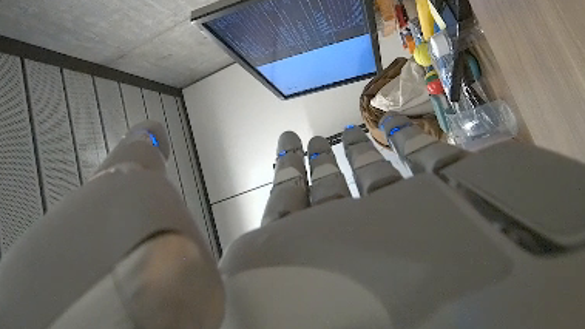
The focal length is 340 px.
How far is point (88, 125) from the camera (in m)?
1.770
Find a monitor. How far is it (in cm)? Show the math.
Position in the image: (294, 28)
Edge pixels: (235, 60), (372, 9)
Span in pixels = sqrt((372 - 235)**2 + (60 - 9)**2) = 146 px
True span ~ 36.2 cm
Depth = focal length * true span / span in pixels = 340 * 36.2 / 146 = 84.3 cm
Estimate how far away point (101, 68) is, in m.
1.984
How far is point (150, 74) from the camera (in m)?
2.311
